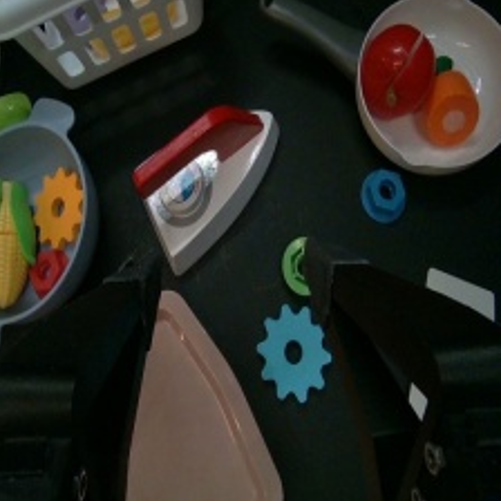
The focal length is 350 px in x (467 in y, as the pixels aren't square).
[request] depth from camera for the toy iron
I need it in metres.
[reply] Roughly 0.265 meters.
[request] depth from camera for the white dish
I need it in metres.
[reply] Roughly 0.266 meters.
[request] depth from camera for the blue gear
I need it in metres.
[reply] Roughly 0.257 meters.
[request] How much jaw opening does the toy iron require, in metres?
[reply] I'd say 0.075 meters.
